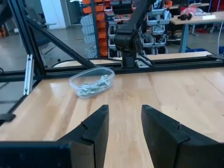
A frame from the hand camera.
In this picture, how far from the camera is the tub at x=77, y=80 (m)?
0.52 m

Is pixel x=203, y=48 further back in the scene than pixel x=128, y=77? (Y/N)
Y

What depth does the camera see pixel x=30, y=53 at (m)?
0.55 m

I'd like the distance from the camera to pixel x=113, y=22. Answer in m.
2.06 m

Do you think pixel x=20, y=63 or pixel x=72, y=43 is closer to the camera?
pixel x=20, y=63

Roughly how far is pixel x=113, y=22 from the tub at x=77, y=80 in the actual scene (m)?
1.75 m

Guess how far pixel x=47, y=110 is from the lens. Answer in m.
0.43 m

